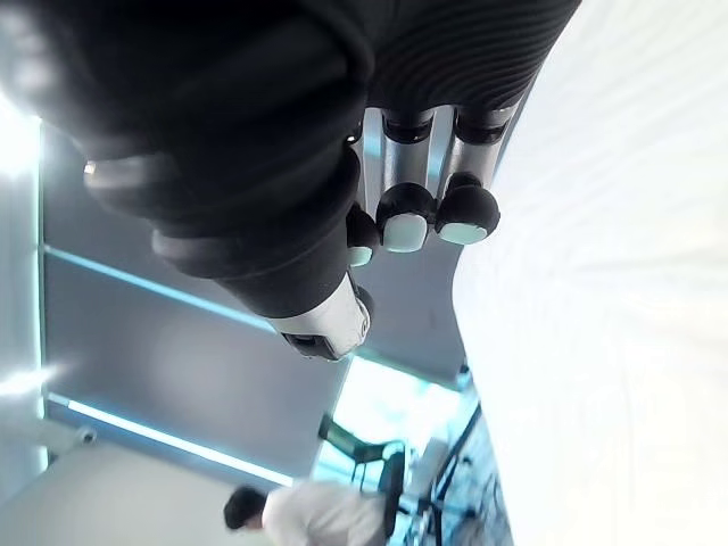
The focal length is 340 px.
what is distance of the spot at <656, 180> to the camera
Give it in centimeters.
about 37.2 centimeters
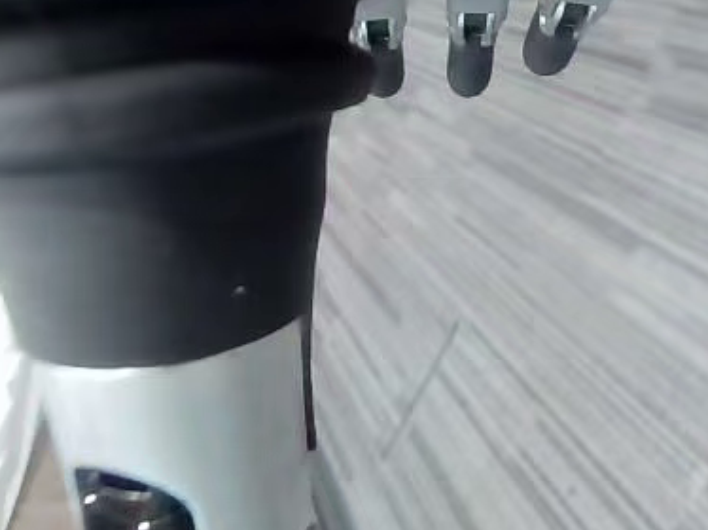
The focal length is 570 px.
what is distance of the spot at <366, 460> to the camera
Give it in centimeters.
about 117.0 centimeters
